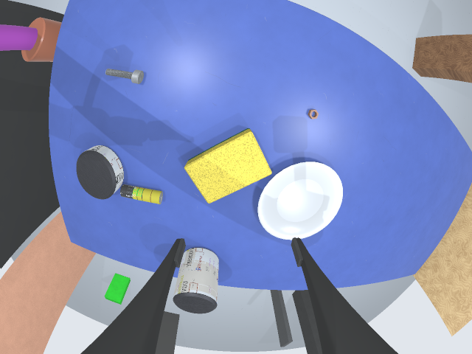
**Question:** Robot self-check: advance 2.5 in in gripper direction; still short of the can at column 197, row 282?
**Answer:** Yes

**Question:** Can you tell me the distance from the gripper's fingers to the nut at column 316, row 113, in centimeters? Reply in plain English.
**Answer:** Measured at the fingertips, my distance to the nut at column 316, row 113 is 21.6 cm.

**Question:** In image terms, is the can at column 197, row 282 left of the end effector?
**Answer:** Yes

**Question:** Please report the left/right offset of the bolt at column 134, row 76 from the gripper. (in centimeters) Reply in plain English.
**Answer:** I need to move sideways to line up with the bolt at column 134, row 76, and the move is 13.5 cm to the left.

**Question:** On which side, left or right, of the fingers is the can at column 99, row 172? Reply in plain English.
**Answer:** Relative to the end effector, the can at column 99, row 172 falls on the left.

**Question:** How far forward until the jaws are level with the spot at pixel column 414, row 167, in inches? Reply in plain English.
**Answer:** The along-axis distance from the fingertips to the spot at pixel column 414, row 167 works out to 7.4 in.

